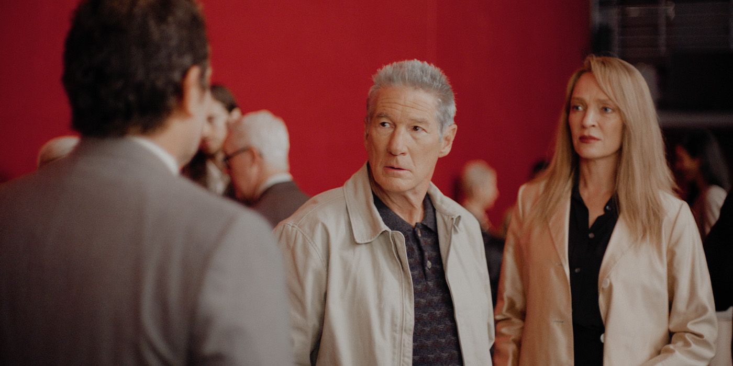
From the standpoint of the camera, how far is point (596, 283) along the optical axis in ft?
7.82

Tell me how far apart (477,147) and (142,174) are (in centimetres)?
543

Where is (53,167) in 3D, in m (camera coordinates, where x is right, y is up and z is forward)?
(-0.49, 0.03, 1.16)

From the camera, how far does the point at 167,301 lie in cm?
104

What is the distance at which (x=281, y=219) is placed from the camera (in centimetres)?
307

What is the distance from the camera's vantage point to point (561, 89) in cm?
780

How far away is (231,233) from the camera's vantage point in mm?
1058

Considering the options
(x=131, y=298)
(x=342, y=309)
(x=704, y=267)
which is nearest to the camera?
(x=131, y=298)

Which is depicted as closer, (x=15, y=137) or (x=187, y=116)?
(x=187, y=116)

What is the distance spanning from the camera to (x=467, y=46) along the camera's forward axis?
6.09 meters

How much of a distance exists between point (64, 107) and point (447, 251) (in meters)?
2.04

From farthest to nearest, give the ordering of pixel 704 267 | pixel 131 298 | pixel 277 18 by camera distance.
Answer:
pixel 277 18 → pixel 704 267 → pixel 131 298

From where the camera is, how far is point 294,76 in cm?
424

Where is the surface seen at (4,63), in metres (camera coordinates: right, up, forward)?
(-1.53, 0.51, 3.10)

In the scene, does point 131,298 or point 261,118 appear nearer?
point 131,298

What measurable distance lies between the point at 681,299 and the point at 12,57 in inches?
109

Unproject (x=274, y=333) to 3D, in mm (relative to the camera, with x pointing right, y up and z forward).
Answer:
(-135, -220, 1073)

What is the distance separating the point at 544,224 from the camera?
100 inches

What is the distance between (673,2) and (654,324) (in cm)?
809

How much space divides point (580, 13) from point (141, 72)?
8.29m

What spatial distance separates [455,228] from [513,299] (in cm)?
53

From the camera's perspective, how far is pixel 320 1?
437cm
